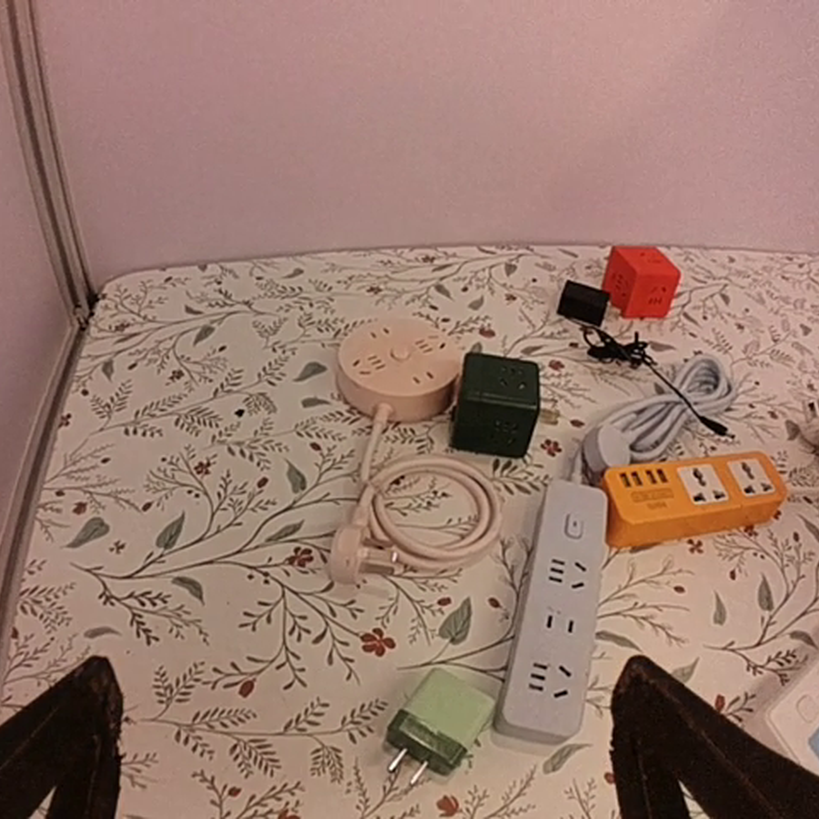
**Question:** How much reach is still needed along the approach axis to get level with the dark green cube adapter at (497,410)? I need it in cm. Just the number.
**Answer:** 29.5

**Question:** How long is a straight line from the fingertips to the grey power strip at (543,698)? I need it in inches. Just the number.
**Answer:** 8.7

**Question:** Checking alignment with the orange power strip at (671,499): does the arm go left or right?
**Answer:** right

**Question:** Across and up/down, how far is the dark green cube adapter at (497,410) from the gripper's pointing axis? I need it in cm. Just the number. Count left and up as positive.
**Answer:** (-9.0, -8.5)

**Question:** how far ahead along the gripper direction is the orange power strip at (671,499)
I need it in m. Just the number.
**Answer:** 0.236

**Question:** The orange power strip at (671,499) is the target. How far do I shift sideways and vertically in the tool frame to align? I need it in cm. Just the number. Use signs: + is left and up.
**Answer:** (-20.9, -12.5)

